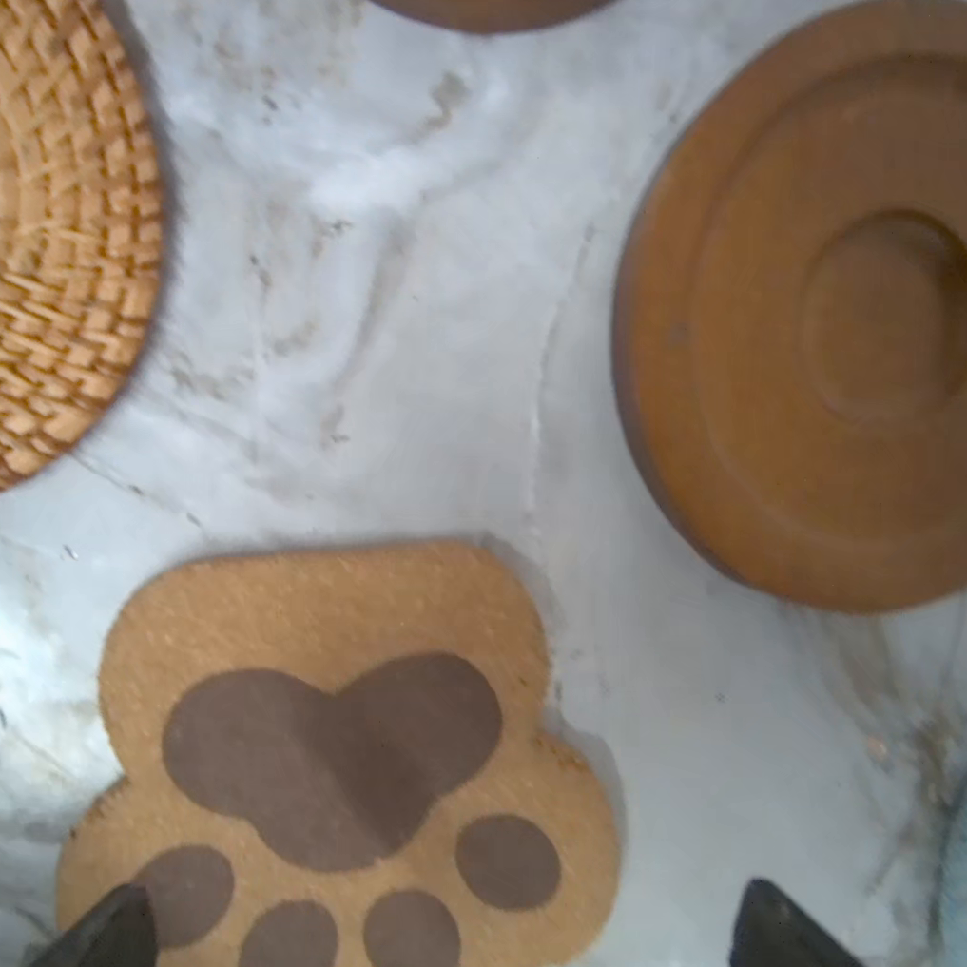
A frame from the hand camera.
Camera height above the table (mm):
132
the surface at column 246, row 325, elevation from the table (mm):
0
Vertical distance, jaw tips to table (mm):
46
